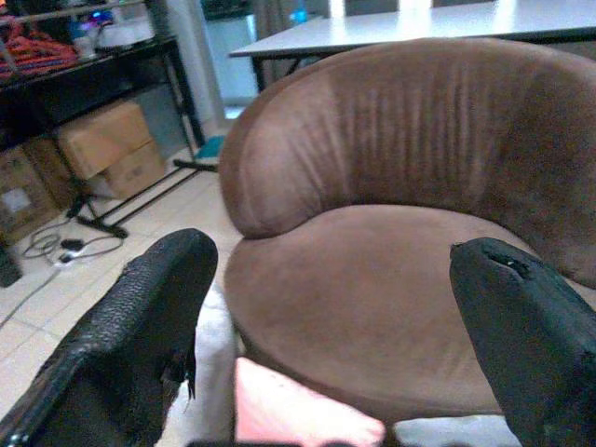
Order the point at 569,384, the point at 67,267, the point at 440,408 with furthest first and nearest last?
1. the point at 67,267
2. the point at 440,408
3. the point at 569,384

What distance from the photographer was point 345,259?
78.8 cm

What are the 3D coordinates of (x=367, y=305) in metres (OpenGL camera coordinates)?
(0.115, -0.148, -0.684)

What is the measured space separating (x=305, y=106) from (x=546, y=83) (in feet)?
1.671

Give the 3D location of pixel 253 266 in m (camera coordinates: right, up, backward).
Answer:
(-0.111, -0.097, -0.848)

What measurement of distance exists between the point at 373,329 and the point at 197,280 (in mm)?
606

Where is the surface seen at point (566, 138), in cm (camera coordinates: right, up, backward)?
(48.3, 15.6, -69.6)

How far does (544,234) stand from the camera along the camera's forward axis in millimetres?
744

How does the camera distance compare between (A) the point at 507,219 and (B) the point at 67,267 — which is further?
(B) the point at 67,267

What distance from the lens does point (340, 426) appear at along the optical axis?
57.6cm

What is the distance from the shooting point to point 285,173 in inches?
36.05

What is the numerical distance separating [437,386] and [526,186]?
453 millimetres

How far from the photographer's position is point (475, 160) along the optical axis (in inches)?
33.75

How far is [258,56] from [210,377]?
3.145ft

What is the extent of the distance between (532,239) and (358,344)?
1.432 feet

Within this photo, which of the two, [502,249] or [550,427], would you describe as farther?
[502,249]

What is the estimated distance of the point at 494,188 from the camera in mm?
842

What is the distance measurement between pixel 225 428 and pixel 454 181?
2.505ft

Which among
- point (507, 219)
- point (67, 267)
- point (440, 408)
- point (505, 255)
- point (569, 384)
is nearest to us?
point (569, 384)

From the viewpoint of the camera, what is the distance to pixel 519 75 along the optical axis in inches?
31.25

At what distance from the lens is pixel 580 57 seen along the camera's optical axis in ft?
2.536

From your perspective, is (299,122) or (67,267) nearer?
(299,122)

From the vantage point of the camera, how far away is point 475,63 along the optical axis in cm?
84.8
